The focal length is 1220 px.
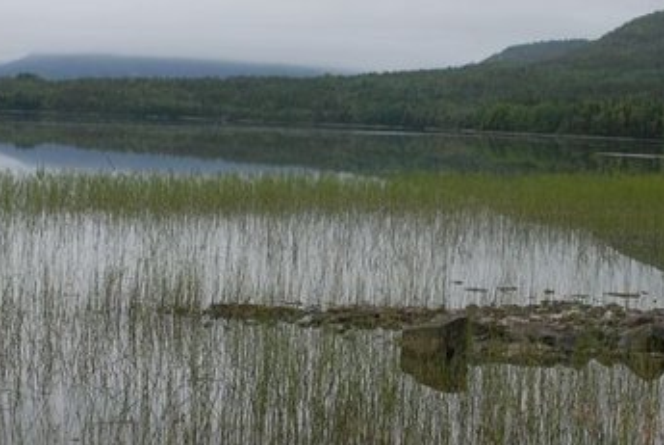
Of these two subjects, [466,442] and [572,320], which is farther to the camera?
[572,320]

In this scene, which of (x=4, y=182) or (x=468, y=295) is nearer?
(x=468, y=295)

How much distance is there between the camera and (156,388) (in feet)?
32.4

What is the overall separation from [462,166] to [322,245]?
84.6ft

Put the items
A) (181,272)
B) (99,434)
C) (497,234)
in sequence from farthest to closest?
1. (497,234)
2. (181,272)
3. (99,434)

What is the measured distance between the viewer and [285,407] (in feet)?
29.4

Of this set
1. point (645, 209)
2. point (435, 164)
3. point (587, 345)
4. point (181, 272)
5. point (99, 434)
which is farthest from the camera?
point (435, 164)

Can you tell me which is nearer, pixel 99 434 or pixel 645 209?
pixel 99 434

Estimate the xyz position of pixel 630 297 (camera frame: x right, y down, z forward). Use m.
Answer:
(4.19, 1.05, 16.97)

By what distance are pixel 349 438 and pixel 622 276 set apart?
37.8 ft

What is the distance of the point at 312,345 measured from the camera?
12352mm

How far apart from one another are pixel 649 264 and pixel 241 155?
33825 mm

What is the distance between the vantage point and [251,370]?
10305 millimetres

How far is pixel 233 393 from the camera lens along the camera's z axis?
9.48 m

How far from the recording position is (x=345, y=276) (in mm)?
18121

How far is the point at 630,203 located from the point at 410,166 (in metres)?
17.3

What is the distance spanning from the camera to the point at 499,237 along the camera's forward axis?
23090 mm

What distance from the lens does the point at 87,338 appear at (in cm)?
1238

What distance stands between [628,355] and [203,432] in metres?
5.72

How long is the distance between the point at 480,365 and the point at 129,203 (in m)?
15.4

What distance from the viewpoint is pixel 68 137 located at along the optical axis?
222 ft

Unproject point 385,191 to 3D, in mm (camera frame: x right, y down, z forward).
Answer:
(1269, -718, 28577)

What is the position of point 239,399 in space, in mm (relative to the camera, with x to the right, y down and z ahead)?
(-669, 1287, 8874)
